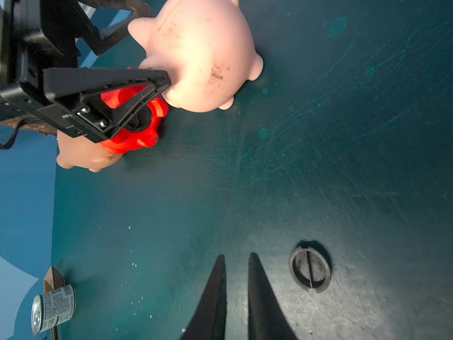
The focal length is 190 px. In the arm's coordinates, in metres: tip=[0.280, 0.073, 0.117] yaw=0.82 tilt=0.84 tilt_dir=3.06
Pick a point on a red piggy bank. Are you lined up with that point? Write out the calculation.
Red piggy bank: pixel (137, 138)
Spot straight below the gripper: (297, 235)
Gap right in the image ≈ -0.233 m
Gap up in the image ≈ 0.118 m
Image right, in the arm's axes = (cos(yaw), sin(yaw)) = (cos(0.82), sin(0.82)) = (0.682, 0.731)
Image up, in the arm's axes = (-sin(yaw), cos(yaw)) = (-0.731, 0.682)
Move = gap right × image right + gap up × image up = -0.233 × (0.682, 0.731) + 0.118 × (-0.731, 0.682) = (-0.245, -0.090) m
Target = tip + move = (0.280, 0.073) + (-0.245, -0.090) = (0.035, -0.017) m
Length of the move = √((-0.245)² + (-0.090)²) = 0.261 m
Lined up (within 0.02 m)? 0.261 ≥ 0.02, so no
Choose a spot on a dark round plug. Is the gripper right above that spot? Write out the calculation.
Dark round plug: pixel (309, 269)
Spot straight below the gripper: (297, 235)
Gap right in the image ≈ 0.010 m
Gap up in the image ≈ -0.026 m
Image right, in the arm's axes = (cos(yaw), sin(yaw)) = (cos(0.82), sin(0.82)) = (0.682, 0.731)
Image up, in the arm's axes = (-sin(yaw), cos(yaw)) = (-0.731, 0.682)
Move = gap right × image right + gap up × image up = 0.010 × (0.682, 0.731) + (-0.026) × (-0.731, 0.682) = (0.026, -0.010) m
Target = tip + move = (0.280, 0.073) + (0.026, -0.010) = (0.306, 0.063) m
Length of the move = √(0.026² + (-0.010)²) = 0.028 m
Lined up (within 0.02 m)? 0.028 ≥ 0.02, so no
